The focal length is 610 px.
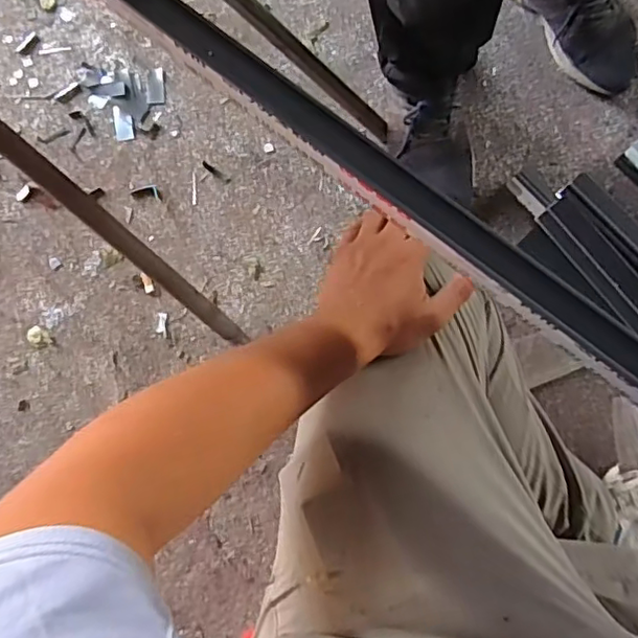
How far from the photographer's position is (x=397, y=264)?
0.503 m

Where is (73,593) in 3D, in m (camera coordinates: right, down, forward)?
(-0.097, 0.106, 0.266)

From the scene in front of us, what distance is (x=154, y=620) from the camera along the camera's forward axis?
0.273 meters

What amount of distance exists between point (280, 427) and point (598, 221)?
1.770ft

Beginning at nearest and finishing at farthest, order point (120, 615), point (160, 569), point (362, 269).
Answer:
point (120, 615), point (362, 269), point (160, 569)

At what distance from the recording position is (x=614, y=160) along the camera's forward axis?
809 mm

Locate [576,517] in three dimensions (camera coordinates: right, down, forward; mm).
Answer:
(280, 207, 693)

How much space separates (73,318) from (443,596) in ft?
1.902

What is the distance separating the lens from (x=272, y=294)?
2.692 ft

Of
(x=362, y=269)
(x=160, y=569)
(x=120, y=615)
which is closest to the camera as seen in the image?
(x=120, y=615)

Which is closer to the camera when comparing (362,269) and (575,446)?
(362,269)

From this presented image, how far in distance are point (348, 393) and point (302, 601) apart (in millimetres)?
153

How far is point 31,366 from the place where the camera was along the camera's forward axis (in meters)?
0.817

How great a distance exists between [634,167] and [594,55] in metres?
0.165

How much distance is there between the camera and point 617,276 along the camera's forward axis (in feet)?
2.395

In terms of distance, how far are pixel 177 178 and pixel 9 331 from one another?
294mm

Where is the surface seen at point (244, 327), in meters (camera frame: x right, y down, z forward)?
(-0.097, 0.004, 0.819)

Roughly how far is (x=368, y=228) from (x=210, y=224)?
0.341 metres

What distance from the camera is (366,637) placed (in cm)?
45.9

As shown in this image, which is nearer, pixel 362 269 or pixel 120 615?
pixel 120 615

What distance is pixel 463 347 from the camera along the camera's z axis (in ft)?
1.764

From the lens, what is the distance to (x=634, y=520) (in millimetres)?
720
